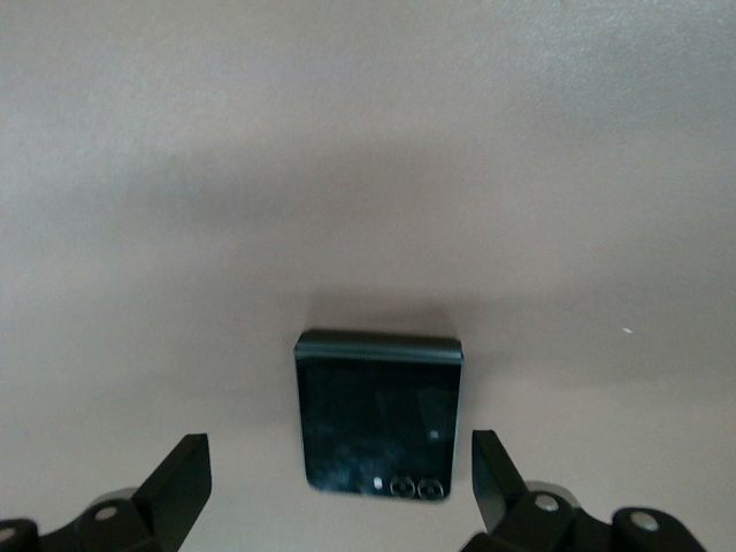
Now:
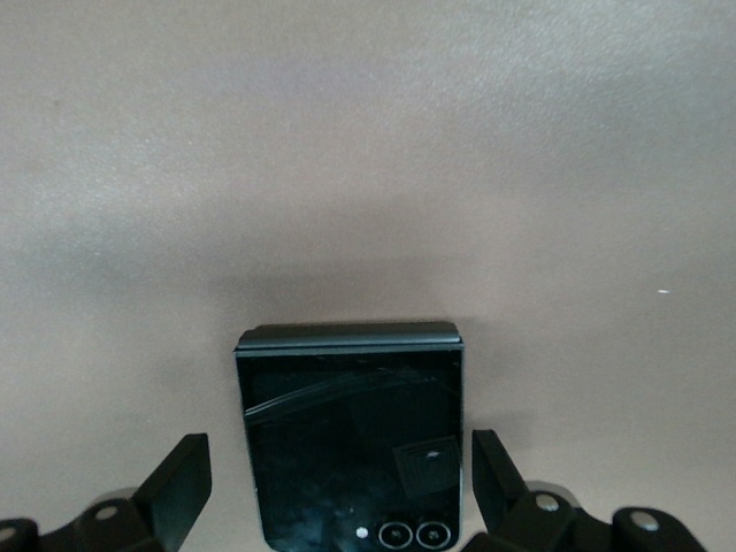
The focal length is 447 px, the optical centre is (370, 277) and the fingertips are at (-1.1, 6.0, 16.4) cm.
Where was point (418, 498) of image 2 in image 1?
[421, 463]
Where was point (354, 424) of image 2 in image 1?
[377, 407]
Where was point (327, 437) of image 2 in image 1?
[357, 414]
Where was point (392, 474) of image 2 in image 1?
[403, 444]
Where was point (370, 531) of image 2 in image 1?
[384, 482]
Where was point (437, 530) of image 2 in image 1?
[433, 487]
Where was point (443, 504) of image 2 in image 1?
[439, 469]
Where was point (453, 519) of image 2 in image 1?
[446, 480]
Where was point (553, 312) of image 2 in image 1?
[538, 338]
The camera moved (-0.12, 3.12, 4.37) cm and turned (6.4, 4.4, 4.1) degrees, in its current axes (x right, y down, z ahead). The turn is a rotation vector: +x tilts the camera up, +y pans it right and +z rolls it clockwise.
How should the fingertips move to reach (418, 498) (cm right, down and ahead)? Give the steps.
Same point in image 1: (421, 463)
Lens distortion: small
With the camera's turn undone = (421, 463) rotated by (-6.4, -4.4, -4.1) degrees = (404, 520)
Disparity in y = 520 - 498 = 22 px
Pixels from centre = 520 - 277 = 243 px
Depth = (focal length * move down - pixels from centre * move ahead) / disparity = (447 * 3.12 - 243 * 4.37) / 22 = (1394.64 - 1061.91) / 22 = 332.73 / 22 = 15.1 cm
Right of the camera = (x - centre x) * depth / focal length = (418 - 370) * 15.1 / 447 = 1.6 cm
Down from the camera = (y - centre y) * depth / focal length = (498 - 277) * 15.1 / 447 = 7.5 cm
From the fingertips = (right, down, depth) - fingertips = (1.6, 7.5, 15.1) - (-1.1, 6.0, 16.4) = (2.7, 1.5, -1.3) cm
Is that point where the fingertips would close? maybe
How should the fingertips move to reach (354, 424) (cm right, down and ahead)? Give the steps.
Same point in image 1: (377, 407)
Lens distortion: small
With the camera's turn undone = (377, 407) rotated by (-6.4, -4.4, -4.1) degrees = (354, 464)
Disparity in y = 464 - 424 = 40 px
Pixels from centre = 464 - 277 = 187 px
Depth = (focal length * move down - pixels from centre * move ahead) / disparity = (447 * 3.12 - 187 * 4.37) / 40 = (1394.64 - 817.19) / 40 = 577.45 / 40 = 14.4 cm
Right of the camera = (x - centre x) * depth / focal length = (354 - 370) * 14.4 / 447 = -0.5 cm
Down from the camera = (y - centre y) * depth / focal length = (424 - 277) * 14.4 / 447 = 4.7 cm
From the fingertips = (right, down, depth) - fingertips = (-0.5, 4.7, 14.4) - (-1.1, 6.0, 16.4) = (0.6, -1.3, -2.0) cm
Is that point where the fingertips would close? maybe
